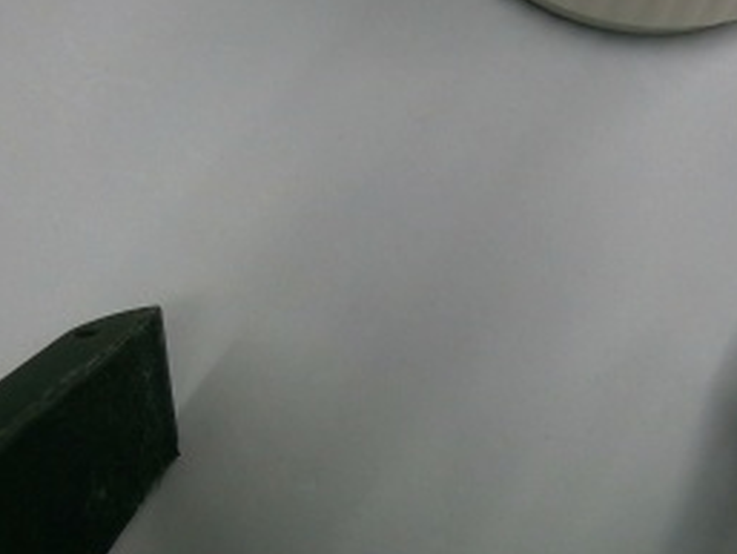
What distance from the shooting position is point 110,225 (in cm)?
11.4

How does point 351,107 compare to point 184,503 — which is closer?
point 184,503

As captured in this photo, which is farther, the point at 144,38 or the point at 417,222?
the point at 144,38

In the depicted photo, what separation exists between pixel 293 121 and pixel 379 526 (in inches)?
2.90

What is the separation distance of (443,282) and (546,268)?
0.058ft

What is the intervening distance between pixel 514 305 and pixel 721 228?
1.57 inches

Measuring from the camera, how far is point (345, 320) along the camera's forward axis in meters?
0.104

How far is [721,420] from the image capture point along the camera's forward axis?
0.301 feet

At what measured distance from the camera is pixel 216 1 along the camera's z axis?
134 millimetres

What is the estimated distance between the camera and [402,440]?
9.5 centimetres

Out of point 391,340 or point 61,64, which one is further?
point 61,64

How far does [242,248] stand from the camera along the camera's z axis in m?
0.110

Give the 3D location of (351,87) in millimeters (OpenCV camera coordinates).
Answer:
(-3, -37, 122)

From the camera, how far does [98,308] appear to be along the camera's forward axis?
0.108m

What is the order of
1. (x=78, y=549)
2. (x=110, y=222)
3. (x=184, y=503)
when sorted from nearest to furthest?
(x=78, y=549) → (x=184, y=503) → (x=110, y=222)

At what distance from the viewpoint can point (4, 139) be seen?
12.4cm

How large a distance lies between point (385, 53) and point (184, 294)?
0.061 meters

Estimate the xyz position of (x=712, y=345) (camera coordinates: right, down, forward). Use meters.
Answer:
(0.056, 0.011, 0.097)

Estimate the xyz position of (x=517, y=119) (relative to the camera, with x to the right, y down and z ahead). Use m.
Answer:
(0.028, -0.030, 0.116)

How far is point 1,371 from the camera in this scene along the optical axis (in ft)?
0.345

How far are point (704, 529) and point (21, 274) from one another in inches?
4.63

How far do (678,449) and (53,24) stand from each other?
144 millimetres

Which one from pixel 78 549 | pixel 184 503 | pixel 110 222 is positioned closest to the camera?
pixel 78 549
